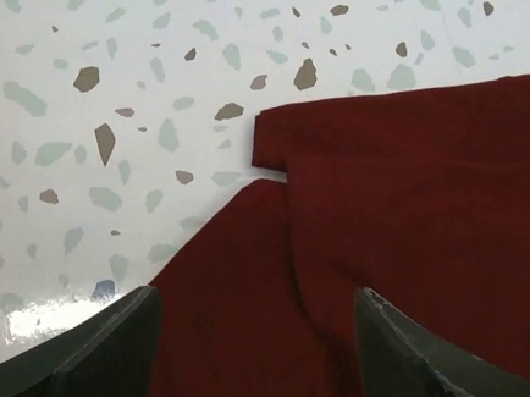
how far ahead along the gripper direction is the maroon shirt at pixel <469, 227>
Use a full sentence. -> The maroon shirt at pixel <469, 227> lies ahead of the gripper tips, along the gripper axis, by 4.4 inches.
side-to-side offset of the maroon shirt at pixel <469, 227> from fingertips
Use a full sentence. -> Lining my fingers up with the maroon shirt at pixel <469, 227> takes a sideways move of 5.0 inches right.
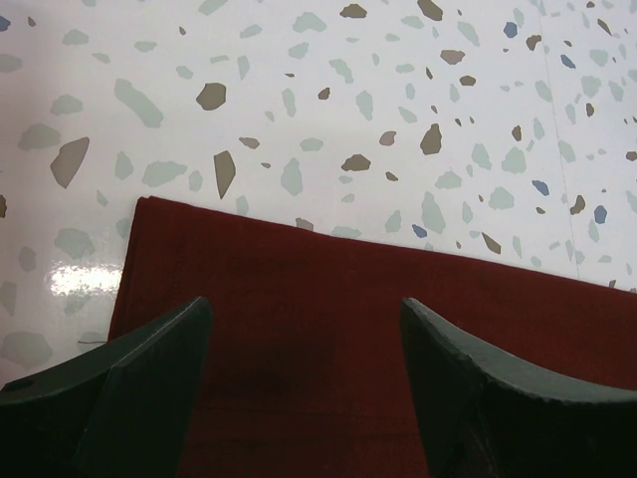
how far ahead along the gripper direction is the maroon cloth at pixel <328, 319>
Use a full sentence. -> The maroon cloth at pixel <328, 319> lies ahead of the gripper tips, along the gripper axis, by 1.1 inches.
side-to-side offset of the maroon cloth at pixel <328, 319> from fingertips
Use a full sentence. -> Lining my fingers up with the maroon cloth at pixel <328, 319> takes a sideways move of 0.4 inches right.
